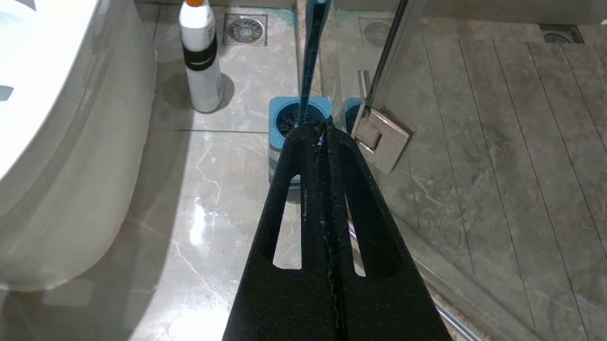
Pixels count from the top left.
Q1. Check which of pixel (76, 167) and pixel (160, 313) is farther from the camera. Format: JSON
A1. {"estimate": "pixel (160, 313)"}

Q2. Could you tell me how far apart pixel (93, 201) and pixel (115, 74) really are in cm? Format: JSON
A2. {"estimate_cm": 18.5}

Q3. please estimate depth for pixel (262, 150)
[cm] Format: JSON
A3. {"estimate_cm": 81.4}

Q4. Need the camera-distance difference: pixel (93, 201) minus pixel (71, 45). [cm] Format: JSON
A4. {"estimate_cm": 20.0}

Q5. I want to know how far pixel (115, 74) is from the camera. [cm] Format: JSON
A5. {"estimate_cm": 61.5}

Q6. What's the depth of pixel (444, 291) in this frame in cm? Format: JSON
A6. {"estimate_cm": 67.9}

